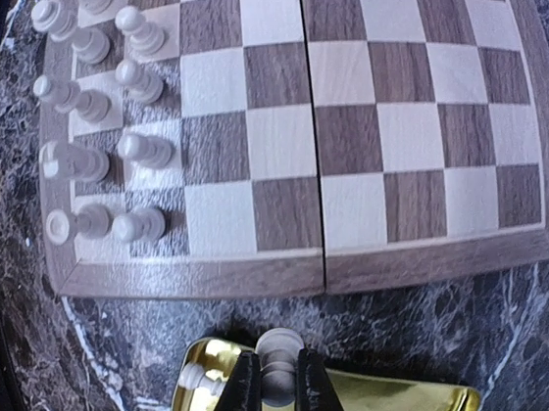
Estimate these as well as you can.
[INFO] pixel <178, 109> depth from viewpoint: 142 mm
[INFO] pixel <495, 158> distance from viewpoint: 136 mm
[INFO] viewer distance to pixel <543, 20>: 154 mm
[INFO] pixel <392, 374> observed depth: 168 mm
[INFO] depth at pixel <80, 135>: 146 mm
[INFO] measured depth of pixel <370, 245>: 140 mm
